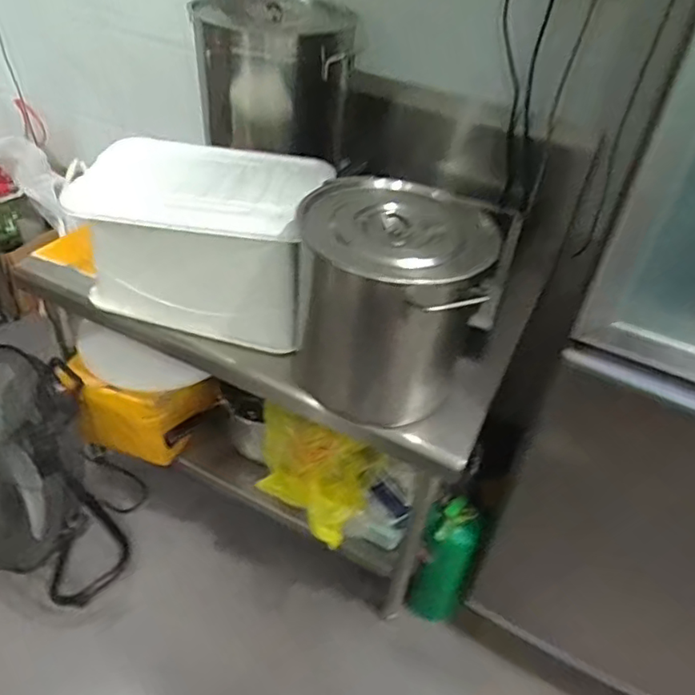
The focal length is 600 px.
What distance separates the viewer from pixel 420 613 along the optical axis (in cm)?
131.2

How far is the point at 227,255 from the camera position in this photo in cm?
103.4

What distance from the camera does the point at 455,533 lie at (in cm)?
121.8

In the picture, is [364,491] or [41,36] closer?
[364,491]

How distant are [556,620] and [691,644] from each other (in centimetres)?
23.4

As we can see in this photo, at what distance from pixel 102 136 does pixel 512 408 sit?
5.302 feet

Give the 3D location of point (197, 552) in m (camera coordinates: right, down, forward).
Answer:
(-0.360, 0.492, 1.430)

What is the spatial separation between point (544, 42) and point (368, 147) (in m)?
0.559

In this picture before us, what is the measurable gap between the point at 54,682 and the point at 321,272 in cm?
104.7

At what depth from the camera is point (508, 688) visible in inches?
47.47

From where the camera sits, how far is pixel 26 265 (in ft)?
3.912

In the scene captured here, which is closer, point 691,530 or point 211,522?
point 691,530

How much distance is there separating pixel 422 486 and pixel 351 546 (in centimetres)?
26.5

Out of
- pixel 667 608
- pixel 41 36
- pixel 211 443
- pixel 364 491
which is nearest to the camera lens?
pixel 667 608

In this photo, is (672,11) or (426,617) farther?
(426,617)

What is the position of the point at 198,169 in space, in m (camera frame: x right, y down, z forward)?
(-0.277, -0.330, 1.106)

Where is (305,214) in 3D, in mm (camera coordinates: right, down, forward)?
(-61, -194, 869)

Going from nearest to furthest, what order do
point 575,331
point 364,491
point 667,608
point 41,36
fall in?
point 575,331 < point 667,608 < point 364,491 < point 41,36

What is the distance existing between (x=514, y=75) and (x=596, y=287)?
0.701 meters

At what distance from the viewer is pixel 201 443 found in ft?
4.728

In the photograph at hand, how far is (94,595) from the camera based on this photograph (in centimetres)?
135.1

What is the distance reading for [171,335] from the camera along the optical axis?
114.0 centimetres

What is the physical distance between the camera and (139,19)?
1866mm
